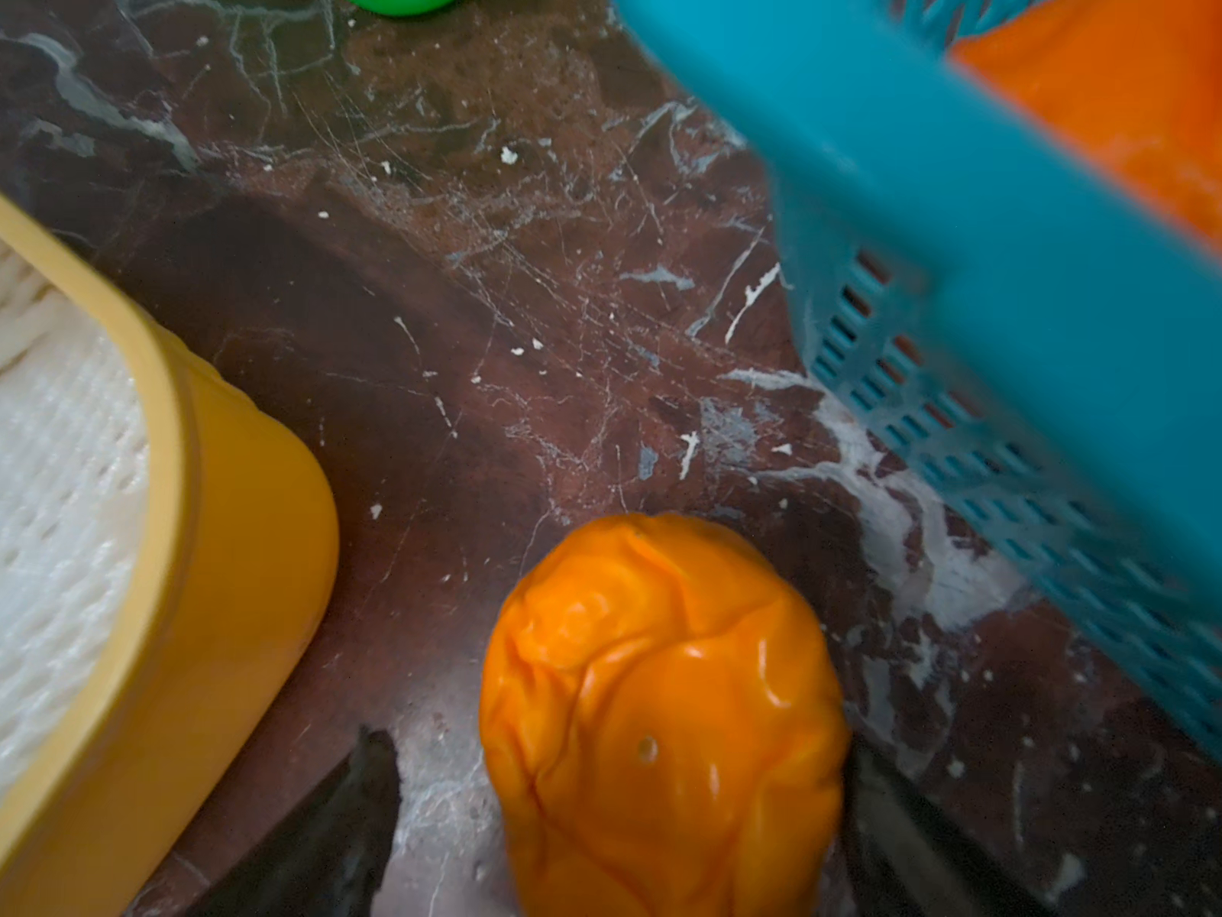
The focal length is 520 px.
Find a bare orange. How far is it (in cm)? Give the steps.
Position in the image: (662, 697)
Edge pixels: (479, 715), (843, 715)
Size in pixels = 843 - 479 = 364 px
Real size ≈ 5.8 cm
Distance = focal length * real size / size in pixels = 520 * 5.8 / 364 = 8.3 cm
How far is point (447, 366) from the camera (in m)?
0.15
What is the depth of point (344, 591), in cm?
14.2
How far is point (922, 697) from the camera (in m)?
0.12
